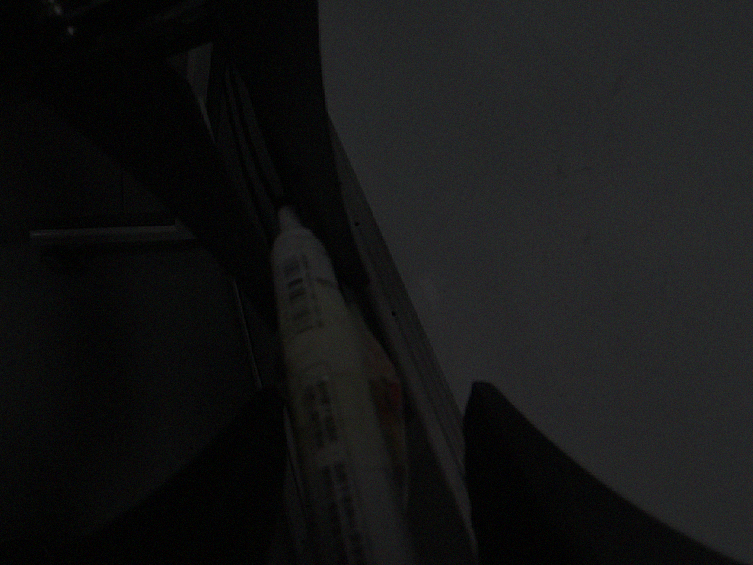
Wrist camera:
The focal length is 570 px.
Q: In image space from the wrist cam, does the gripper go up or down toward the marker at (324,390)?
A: Move the hand up.
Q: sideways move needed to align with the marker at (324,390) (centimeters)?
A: 1.0 cm left to line up with the marker at (324,390).
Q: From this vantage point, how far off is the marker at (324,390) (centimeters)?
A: The marker at (324,390) sits about 9.4 cm away.
